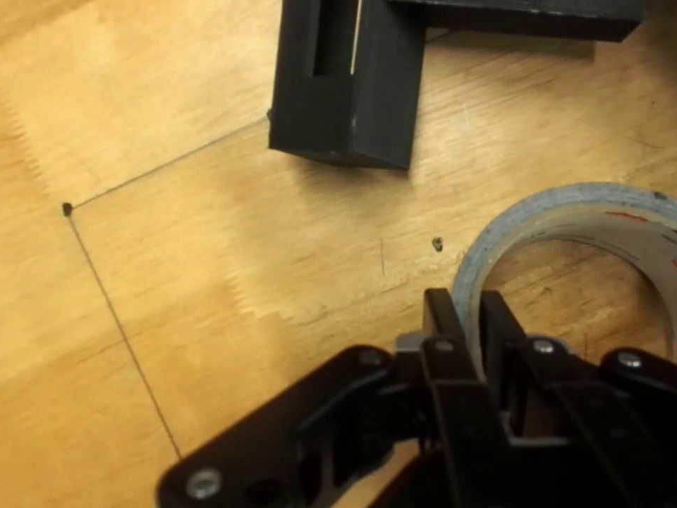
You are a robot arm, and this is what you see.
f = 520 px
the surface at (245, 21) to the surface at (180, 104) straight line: 2 in.
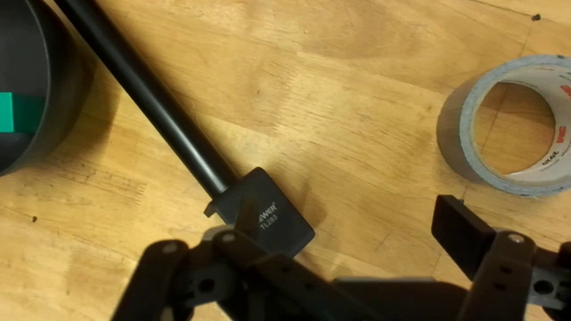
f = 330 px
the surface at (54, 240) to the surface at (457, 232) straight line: 14 in.
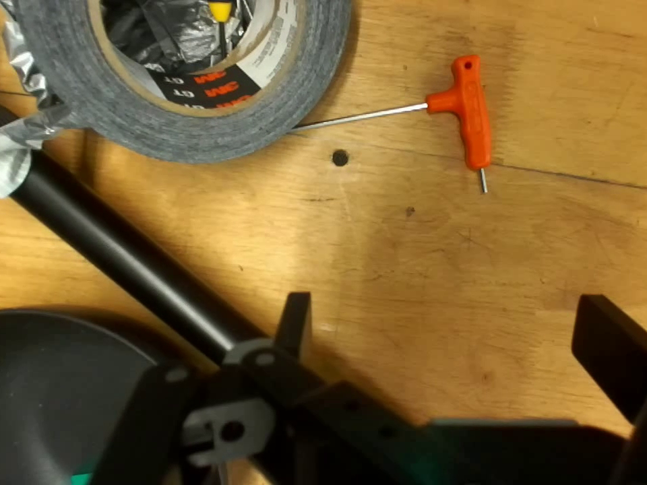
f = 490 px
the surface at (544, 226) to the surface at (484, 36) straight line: 4 in.
